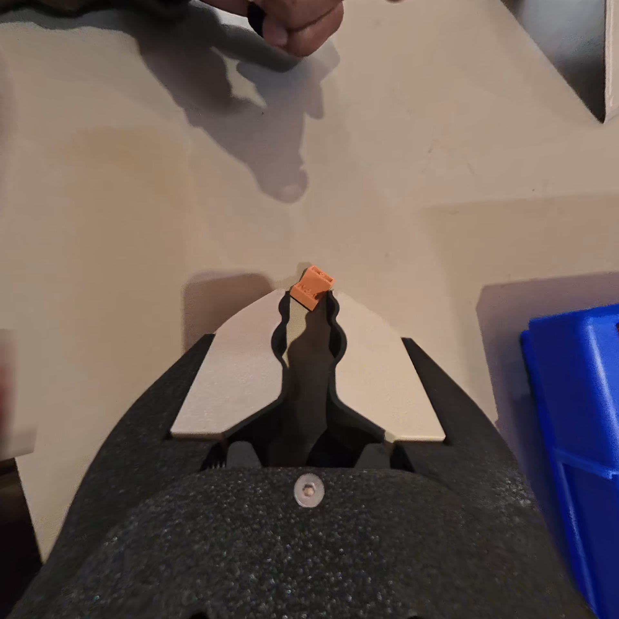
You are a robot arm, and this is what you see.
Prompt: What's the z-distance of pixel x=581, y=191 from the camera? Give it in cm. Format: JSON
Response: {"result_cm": 17.6}

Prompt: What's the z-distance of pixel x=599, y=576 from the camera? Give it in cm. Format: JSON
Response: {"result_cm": 11.3}

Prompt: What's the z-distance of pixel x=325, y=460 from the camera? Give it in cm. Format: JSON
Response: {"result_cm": 13.9}

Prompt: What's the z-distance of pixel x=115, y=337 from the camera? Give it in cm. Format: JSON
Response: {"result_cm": 13.8}

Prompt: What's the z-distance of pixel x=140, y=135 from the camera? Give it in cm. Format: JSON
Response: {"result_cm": 15.3}

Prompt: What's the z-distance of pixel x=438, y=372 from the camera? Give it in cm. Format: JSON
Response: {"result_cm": 8.2}

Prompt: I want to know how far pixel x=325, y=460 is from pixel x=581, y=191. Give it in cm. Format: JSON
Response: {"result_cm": 24.0}

